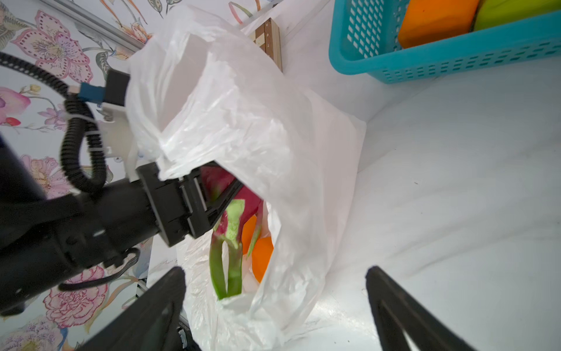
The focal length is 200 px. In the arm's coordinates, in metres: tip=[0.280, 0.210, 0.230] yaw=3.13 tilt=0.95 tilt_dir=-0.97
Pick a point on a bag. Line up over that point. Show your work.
Bag: pixel (215, 105)
Spot straight below the gripper: (372, 241)
Error right in the picture ≈ -0.023 m
Error up in the picture ≈ 0.086 m
Picture right, in the arm's axes = (cos(yaw), sin(yaw)) = (cos(3.13), sin(3.13)) = (-1.000, 0.012)
Picture up, in the arm's axes = (-sin(yaw), cos(yaw)) = (-0.012, -1.000)
Move = error right × picture right + error up × picture up = -0.023 × (-1.000, 0.012) + 0.086 × (-0.012, -1.000) = (0.022, -0.086) m
Goal = tip + move = (0.280, 0.210) + (0.022, -0.086) = (0.302, 0.124) m
Length of the move = √(0.022² + (-0.086)²) = 0.089 m
Lined up before the move (within 0.02 m)? 0.089 ≥ 0.02, so no
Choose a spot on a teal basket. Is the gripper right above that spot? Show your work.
Teal basket: pixel (365, 48)
Spot straight below the gripper: (372, 241)
Error right in the picture ≈ 0.031 m, after correcting for the viewing angle (in raw pixels, the point is left of the landing spot)
Error up in the picture ≈ 0.229 m
Picture right, in the arm's axes = (cos(yaw), sin(yaw)) = (cos(3.13), sin(3.13)) = (-1.000, 0.012)
Picture up, in the arm's axes = (-sin(yaw), cos(yaw)) = (-0.012, -1.000)
Move = error right × picture right + error up × picture up = 0.031 × (-1.000, 0.012) + 0.229 × (-0.012, -1.000) = (-0.034, -0.229) m
Goal = tip + move = (0.280, 0.210) + (-0.034, -0.229) = (0.246, -0.019) m
Length of the move = √((-0.034)² + (-0.229)²) = 0.232 m
Lined up (within 0.02 m)? 0.232 ≥ 0.02, so no
